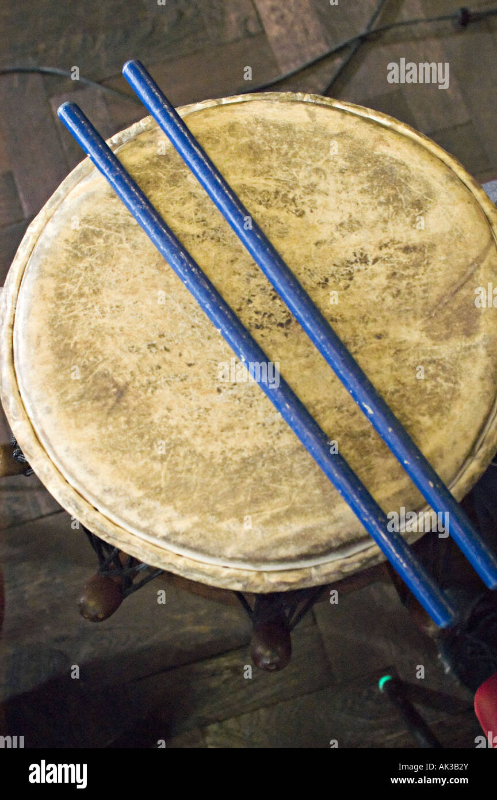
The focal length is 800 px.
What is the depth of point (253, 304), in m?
0.524
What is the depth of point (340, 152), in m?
0.551
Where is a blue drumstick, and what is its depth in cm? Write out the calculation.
Position in the image: (257, 354)
Edge pixels: (65, 106), (453, 623)
Apparent size = √((453 − 65)² + (623 − 106)²) = 646 px
Physical size ≈ 40.0 cm
Depth = focal length × physical size ÷ apparent size = 800 × 40.0 ÷ 646 = 49.5 cm
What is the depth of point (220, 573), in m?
0.492
